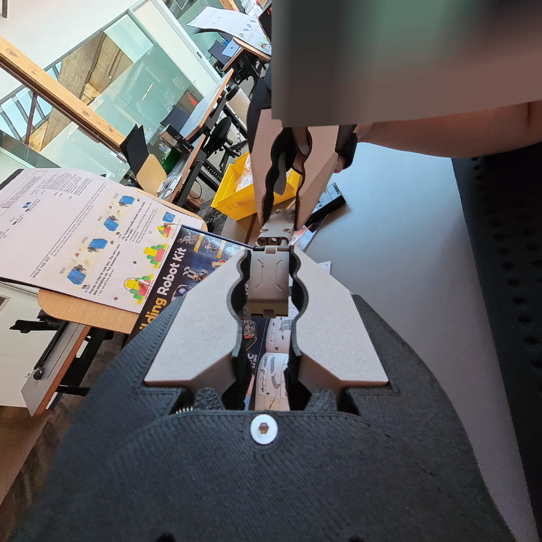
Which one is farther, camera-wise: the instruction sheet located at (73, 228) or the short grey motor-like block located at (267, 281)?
instruction sheet

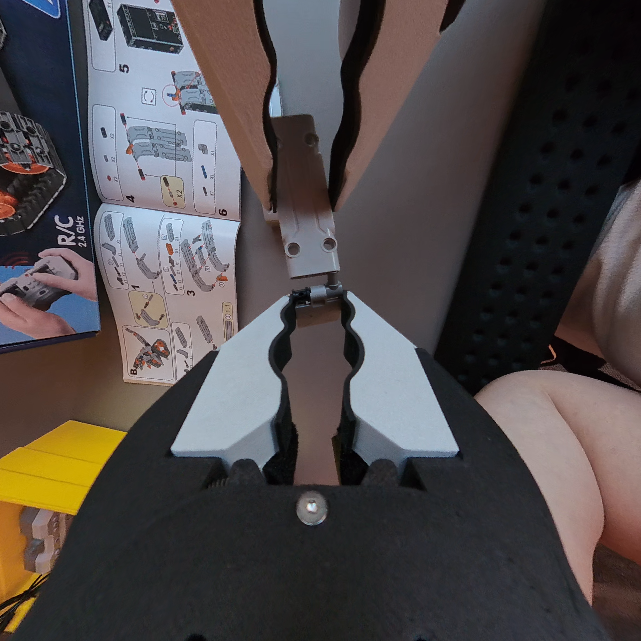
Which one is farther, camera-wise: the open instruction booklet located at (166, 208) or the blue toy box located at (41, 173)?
open instruction booklet

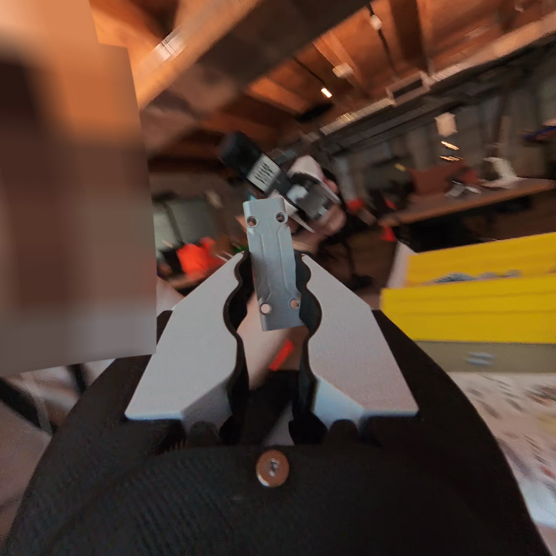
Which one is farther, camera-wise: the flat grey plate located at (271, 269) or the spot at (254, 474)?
flat grey plate located at (271, 269)

